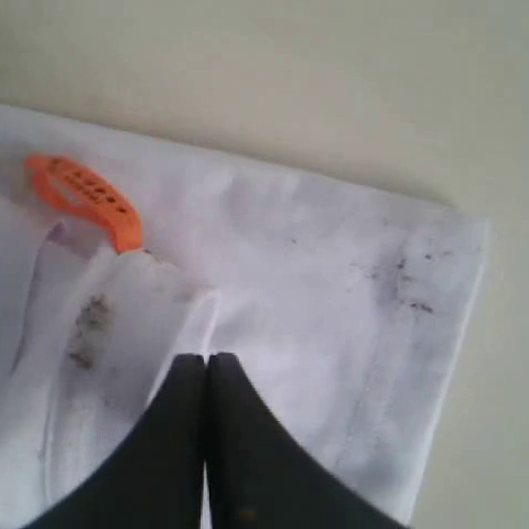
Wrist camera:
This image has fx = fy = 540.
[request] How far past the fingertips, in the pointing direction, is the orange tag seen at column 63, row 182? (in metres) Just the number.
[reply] 0.070
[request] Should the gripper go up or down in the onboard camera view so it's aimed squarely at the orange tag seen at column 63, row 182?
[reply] up
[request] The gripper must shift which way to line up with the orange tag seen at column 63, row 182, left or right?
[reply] left
